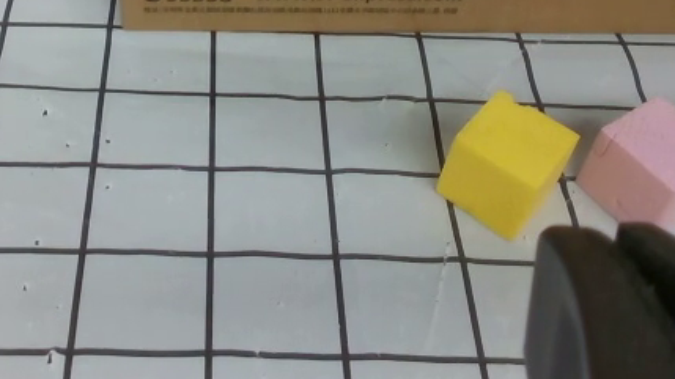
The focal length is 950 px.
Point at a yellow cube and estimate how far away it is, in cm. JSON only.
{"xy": [510, 156], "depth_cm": 36.6}
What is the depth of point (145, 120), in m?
0.418
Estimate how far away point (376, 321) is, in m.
0.356
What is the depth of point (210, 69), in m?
0.441
